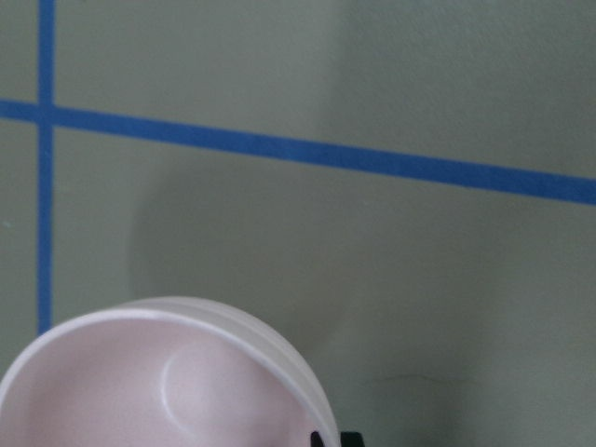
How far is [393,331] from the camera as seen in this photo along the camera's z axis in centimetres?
20.1

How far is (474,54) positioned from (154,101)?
147 mm

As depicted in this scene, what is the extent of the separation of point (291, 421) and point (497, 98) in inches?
6.25

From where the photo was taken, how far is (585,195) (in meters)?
0.173

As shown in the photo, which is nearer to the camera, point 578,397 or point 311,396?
point 311,396

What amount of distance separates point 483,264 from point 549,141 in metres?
0.057

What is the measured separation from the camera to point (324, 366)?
212 mm

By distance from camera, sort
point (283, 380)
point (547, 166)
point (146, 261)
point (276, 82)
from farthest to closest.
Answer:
point (146, 261)
point (276, 82)
point (547, 166)
point (283, 380)

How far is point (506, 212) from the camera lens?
0.595 ft

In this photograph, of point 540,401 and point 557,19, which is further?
point 540,401

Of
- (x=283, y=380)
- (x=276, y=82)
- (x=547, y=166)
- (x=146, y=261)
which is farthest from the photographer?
(x=146, y=261)

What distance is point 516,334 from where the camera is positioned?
0.619 ft

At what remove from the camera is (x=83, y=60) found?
216 mm

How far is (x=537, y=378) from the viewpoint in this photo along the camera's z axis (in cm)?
18.9

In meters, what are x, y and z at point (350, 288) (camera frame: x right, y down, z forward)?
(0.025, 0.031, 0.203)

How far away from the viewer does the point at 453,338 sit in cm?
19.5

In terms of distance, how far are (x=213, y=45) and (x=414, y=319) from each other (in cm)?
15.7

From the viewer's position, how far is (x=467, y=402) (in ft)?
0.652

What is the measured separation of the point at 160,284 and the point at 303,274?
0.255 ft

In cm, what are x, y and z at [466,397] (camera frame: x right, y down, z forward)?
(7.8, 8.1, 19.8)

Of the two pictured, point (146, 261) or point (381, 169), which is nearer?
point (381, 169)

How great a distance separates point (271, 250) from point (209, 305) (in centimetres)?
4.8

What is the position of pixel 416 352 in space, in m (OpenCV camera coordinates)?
(0.055, 0.061, 0.200)
